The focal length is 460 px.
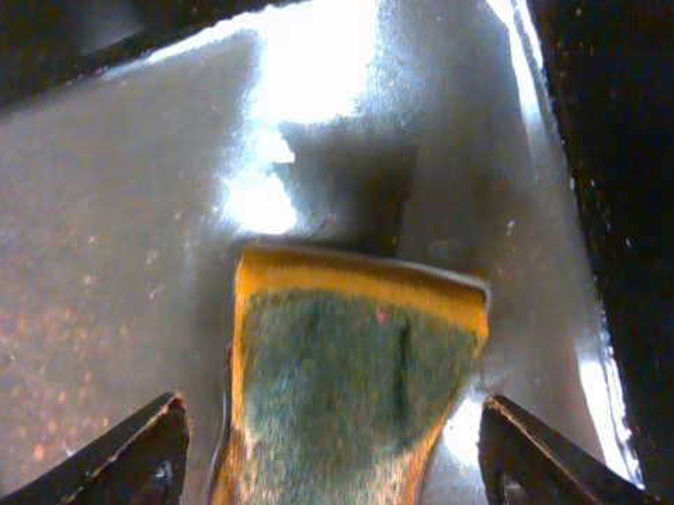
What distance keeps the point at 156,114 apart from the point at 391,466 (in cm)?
9.5

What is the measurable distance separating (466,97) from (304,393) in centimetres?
7.3

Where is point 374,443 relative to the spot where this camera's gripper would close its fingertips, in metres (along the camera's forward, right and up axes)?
(0.002, 0.009, -0.006)

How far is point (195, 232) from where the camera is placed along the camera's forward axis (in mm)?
109

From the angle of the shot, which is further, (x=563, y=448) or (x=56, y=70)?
(x=56, y=70)

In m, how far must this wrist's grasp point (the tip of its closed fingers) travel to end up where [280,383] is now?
0.01

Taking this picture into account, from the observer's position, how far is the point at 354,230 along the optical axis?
0.11m

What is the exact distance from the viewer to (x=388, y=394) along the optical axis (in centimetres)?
9.6

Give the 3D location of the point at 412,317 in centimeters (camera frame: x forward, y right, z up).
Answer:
(9.5, 1.6, -1.4)

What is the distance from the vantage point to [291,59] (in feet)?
0.33

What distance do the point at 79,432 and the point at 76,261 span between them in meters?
0.05

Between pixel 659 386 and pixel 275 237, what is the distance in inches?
3.54

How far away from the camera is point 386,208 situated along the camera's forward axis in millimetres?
106

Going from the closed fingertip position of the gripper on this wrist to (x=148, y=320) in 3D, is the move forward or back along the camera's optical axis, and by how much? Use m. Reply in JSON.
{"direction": "forward", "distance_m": 0.019}

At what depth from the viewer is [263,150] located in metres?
0.10

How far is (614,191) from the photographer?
9.0cm

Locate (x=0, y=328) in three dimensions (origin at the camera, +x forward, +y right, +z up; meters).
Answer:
(0.115, -0.087, -0.020)

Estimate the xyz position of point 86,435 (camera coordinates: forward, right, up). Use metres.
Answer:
(0.121, -0.067, -0.049)

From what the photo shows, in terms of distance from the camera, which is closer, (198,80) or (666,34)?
(666,34)

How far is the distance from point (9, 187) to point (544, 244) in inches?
5.03

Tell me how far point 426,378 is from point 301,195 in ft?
0.16

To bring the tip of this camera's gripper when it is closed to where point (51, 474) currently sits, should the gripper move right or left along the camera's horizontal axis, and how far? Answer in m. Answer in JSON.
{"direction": "left", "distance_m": 0.037}

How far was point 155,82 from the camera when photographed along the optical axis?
4.02 inches

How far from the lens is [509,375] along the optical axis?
0.372ft
